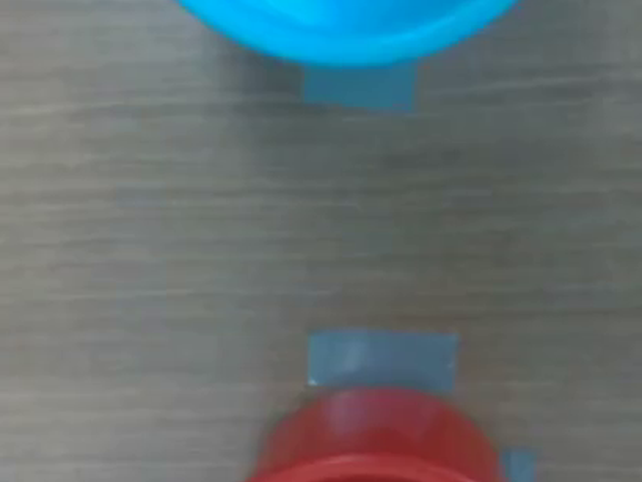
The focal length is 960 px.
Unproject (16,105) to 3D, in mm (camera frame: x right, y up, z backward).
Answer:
(-85, 38, -277)

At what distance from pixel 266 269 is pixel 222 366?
0.033 metres

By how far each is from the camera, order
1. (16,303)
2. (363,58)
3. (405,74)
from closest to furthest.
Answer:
(363,58)
(405,74)
(16,303)

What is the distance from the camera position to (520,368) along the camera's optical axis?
27.9 cm

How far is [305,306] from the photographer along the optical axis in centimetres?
28.1

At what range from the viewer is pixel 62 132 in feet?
0.910

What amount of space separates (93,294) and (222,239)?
42 millimetres

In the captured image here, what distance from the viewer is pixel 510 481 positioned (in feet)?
0.936

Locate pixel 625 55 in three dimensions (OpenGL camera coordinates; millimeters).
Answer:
(83, 50, -261)

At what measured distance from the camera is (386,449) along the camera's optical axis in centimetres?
21.4

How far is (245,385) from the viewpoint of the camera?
28.7 cm

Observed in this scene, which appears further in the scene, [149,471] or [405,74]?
[149,471]

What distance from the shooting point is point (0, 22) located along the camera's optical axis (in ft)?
0.897

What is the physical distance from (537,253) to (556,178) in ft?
0.072

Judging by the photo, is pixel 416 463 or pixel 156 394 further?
pixel 156 394

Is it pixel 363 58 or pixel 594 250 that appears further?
pixel 594 250

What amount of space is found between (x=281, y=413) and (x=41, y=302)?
0.078m

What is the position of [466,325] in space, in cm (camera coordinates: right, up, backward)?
(4.3, -2.5, -27.8)

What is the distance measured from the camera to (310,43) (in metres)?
0.196

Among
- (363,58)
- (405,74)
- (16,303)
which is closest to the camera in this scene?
(363,58)

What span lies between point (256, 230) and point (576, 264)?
0.093m

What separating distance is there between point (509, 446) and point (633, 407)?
0.125 feet

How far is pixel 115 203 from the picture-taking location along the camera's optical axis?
28.0cm
